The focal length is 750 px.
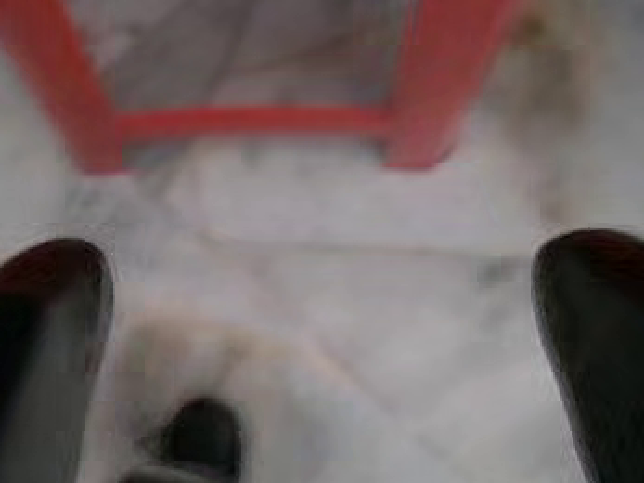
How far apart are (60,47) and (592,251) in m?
0.352

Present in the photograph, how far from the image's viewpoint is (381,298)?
2.094 ft

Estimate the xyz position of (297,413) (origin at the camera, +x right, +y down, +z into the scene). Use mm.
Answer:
(-21, 143, 626)

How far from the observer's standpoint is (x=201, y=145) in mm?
642

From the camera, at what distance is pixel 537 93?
0.669 meters

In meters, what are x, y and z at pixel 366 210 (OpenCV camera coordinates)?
(0.036, -0.026, 0.643)

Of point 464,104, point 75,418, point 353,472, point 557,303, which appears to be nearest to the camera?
point 75,418

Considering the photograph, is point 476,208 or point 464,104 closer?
point 464,104

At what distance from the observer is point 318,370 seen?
0.632m

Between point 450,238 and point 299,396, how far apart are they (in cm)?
18.2

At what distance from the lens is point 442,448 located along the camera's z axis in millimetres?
627

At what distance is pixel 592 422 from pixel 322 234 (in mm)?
553

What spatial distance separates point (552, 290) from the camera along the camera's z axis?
102mm

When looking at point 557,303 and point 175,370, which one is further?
point 175,370

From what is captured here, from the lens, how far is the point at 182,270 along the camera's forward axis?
2.079 ft

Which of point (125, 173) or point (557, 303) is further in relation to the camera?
point (125, 173)

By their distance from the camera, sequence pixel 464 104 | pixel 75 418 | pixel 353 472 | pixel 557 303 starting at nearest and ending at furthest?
pixel 75 418 → pixel 557 303 → pixel 464 104 → pixel 353 472

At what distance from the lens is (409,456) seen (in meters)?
0.625

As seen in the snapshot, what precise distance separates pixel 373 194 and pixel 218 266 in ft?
0.478

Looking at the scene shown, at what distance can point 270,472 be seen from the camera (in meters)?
0.620

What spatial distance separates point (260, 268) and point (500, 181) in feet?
0.700

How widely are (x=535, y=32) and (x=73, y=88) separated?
0.416 m

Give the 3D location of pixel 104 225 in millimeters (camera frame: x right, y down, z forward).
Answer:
(-188, -14, 633)
